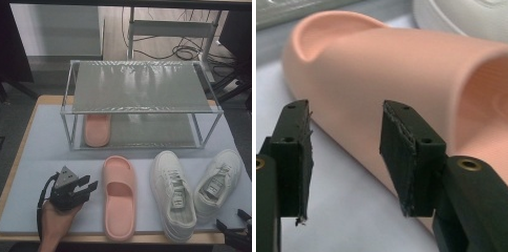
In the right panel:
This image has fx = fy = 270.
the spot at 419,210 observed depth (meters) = 0.09
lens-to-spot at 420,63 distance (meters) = 0.13
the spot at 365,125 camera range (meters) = 0.15
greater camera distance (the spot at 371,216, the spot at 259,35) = spot at 259,35
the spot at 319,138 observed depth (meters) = 0.18
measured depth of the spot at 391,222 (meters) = 0.16
